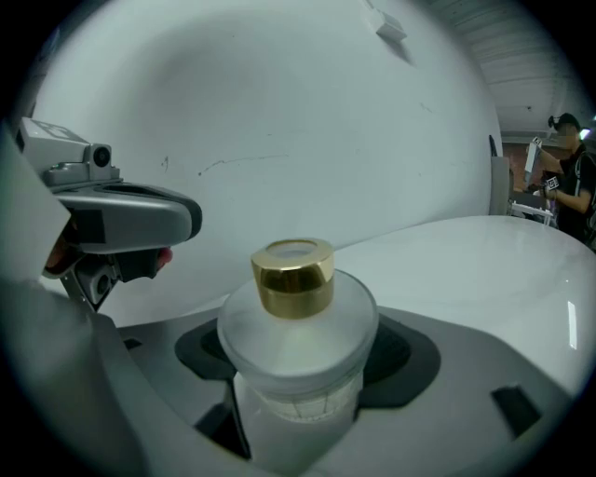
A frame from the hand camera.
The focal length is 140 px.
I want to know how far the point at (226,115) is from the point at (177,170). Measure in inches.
6.2
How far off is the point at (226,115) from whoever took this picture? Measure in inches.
8.9
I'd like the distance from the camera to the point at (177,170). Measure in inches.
9.1
